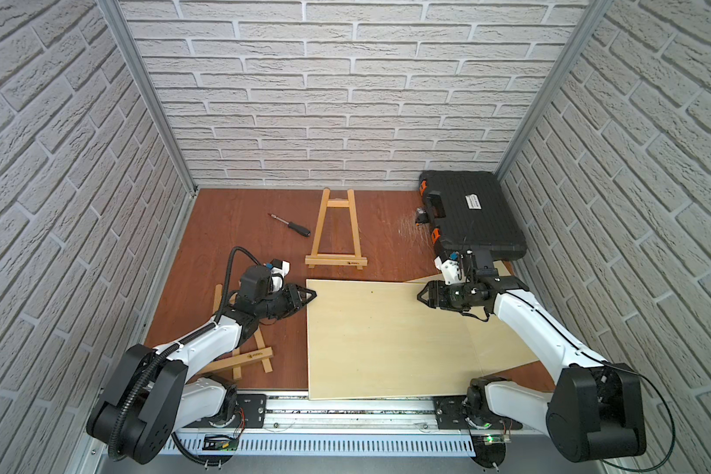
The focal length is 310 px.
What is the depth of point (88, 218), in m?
0.724
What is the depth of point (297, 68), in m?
0.914
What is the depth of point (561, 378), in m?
0.430
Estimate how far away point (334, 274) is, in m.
1.000
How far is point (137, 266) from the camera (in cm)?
92.8
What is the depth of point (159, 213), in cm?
104.9
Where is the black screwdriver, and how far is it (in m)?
(302, 230), 1.090 m
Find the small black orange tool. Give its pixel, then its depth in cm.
(421, 217), 113.1 cm
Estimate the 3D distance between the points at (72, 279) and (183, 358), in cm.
40.4
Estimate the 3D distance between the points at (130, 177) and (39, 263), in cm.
34.4
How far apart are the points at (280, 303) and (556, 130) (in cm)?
92.8
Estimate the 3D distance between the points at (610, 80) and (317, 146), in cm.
80.3
